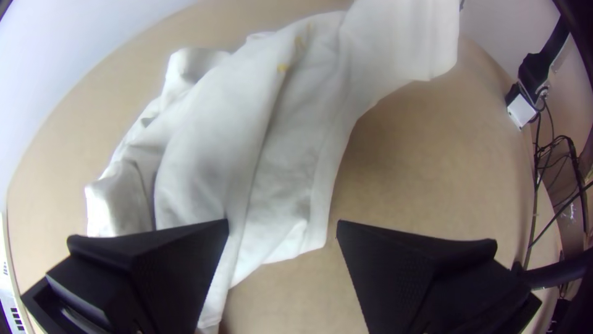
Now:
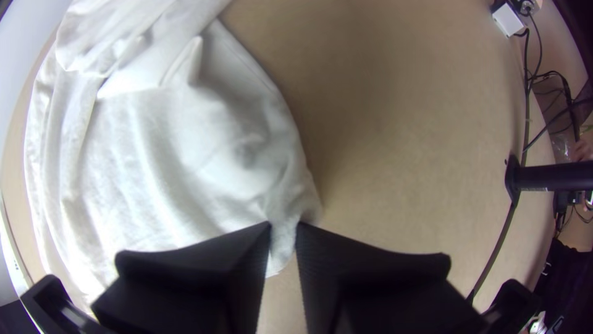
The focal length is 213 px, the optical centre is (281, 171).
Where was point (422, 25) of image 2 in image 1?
[448, 155]
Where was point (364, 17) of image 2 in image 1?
[398, 156]
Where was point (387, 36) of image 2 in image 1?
[417, 178]
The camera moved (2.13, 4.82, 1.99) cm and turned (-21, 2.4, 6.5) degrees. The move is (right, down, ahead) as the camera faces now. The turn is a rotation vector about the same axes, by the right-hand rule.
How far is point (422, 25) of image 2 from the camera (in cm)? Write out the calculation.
Same point in image 1: (448, 155)
Lens distortion: too large to triangulate
Depth by eye ≈ 14.1 cm
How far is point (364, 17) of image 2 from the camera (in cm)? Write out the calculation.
Same point in image 1: (398, 156)
Lens distortion: too large to triangulate
Depth by eye ≈ 14.0 cm
